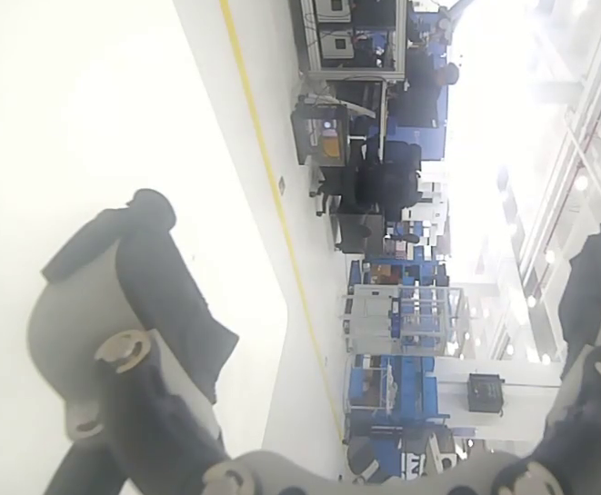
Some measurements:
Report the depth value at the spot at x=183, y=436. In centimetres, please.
Estimated at 9 centimetres.
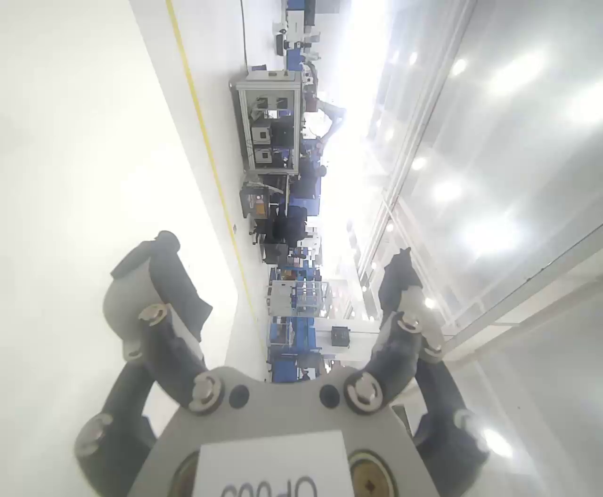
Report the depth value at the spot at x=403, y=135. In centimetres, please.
Estimated at 522 centimetres.
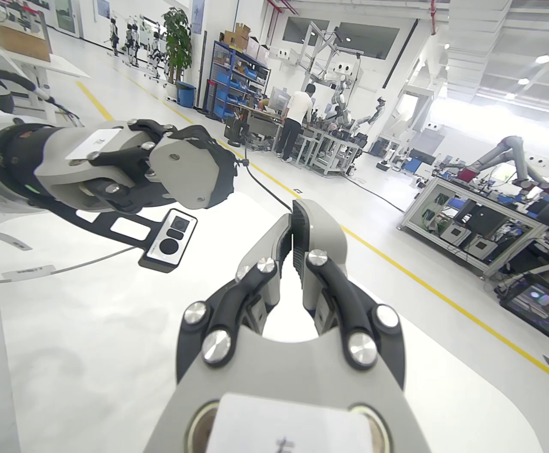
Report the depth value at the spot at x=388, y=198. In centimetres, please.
Estimated at 433 centimetres.
